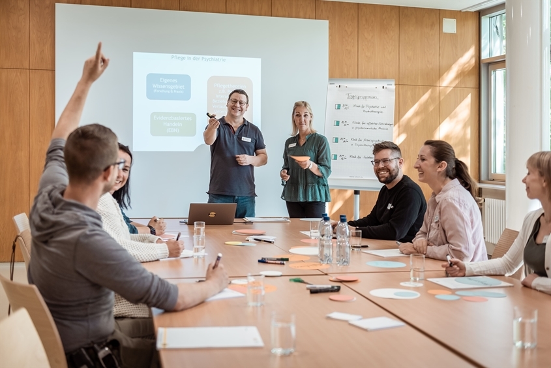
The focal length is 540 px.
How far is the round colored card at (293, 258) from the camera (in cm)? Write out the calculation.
Edges: (281, 256), (309, 256)
Physical size ≈ 14.7 cm
Size in the image = 309 − 281 = 28 px
Distance = focal length × physical size / size in the image = 540 × 14.7 / 28 = 283.5 cm
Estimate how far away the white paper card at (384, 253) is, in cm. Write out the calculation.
Edges: (362, 250), (406, 255)
Physical size ≈ 25.2 cm
Size in the image = √((406 − 362)² + (255 − 250)²) = 44 px
Distance = focal length × physical size / size in the image = 540 × 25.2 / 44 = 309.3 cm
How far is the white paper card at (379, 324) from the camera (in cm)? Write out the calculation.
Edges: (348, 322), (404, 324)
Physical size ≈ 17.7 cm
Size in the image = √((404 − 348)² + (324 − 322)²) = 56 px
Distance = focal length × physical size / size in the image = 540 × 17.7 / 56 = 170.7 cm
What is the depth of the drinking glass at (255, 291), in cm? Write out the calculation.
Edges: (255, 274), (255, 306)
Physical size ≈ 11.1 cm
Size in the image = 306 − 274 = 32 px
Distance = focal length × physical size / size in the image = 540 × 11.1 / 32 = 187.3 cm
